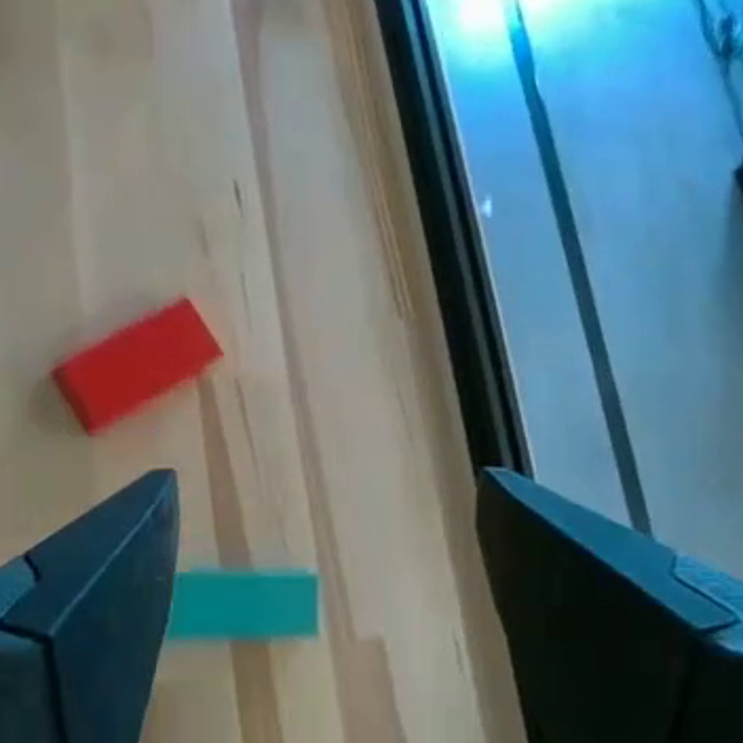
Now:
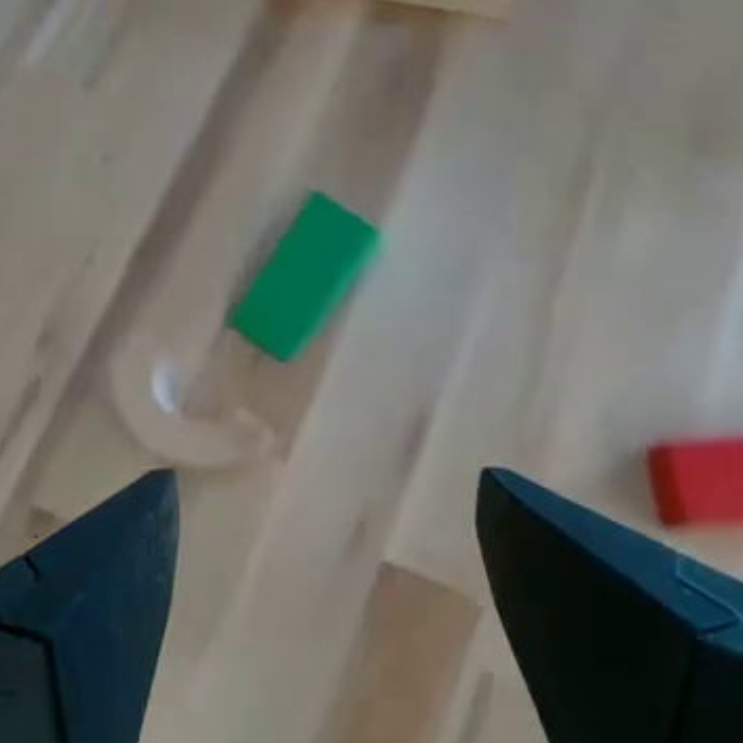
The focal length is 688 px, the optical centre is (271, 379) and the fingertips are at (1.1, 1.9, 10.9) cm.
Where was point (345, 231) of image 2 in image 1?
out of view
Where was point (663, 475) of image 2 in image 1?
[71, 392]
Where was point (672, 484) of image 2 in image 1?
[79, 397]
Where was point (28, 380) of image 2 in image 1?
out of view
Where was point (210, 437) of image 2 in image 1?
out of view
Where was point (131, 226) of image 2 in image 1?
out of view
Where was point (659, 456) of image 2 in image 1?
[62, 377]
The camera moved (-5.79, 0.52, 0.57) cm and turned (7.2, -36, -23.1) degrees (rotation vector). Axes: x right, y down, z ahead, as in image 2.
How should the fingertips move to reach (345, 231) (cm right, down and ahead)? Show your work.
In image 1: out of view, so can't triangulate
Estimated depth ≈ 25.8 cm
Right of the camera = (x - centre x) * depth / focal length = (345 - 271) * 25.8 / 688 = 2.8 cm
Down from the camera = (y - centre y) * depth / focal length = (231 - 379) * 25.8 / 688 = -5.5 cm
From the fingertips = (right, down, depth) - fingertips = (2.8, -5.5, 25.8) - (1.1, 1.9, 10.9) = (1.7, -7.4, 14.9) cm
Would the fingertips close on that exact spot? no
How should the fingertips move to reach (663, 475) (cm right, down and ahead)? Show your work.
In image 1: (71, 392)
Lens distortion: small
Corrected for the turn = (71, 392) rotated by (-7.2, 36, 23.1) degrees = (500, 489)
Disparity in x = 500 - 663 = -163 px
Pixels from centre = 500 - 271 = 229 px
Depth = (focal length * move right - pixels from centre * move ahead) / disparity = (688 * (-5.79) - 229 * 0.57) / (-163) = (-3983.52 - 130.53) / (-163) = -4114.05 / (-163) = 25.2 cm
Right of the camera ≈ 14.5 cm
Down from the camera ≈ 3.6 cm
From the fingertips = (right, down, depth) - fingertips = (14.5, 3.6, 25.2) - (1.1, 1.9, 10.9) = (13.4, 1.7, 14.3) cm
Would the fingertips close on that exact spot? no
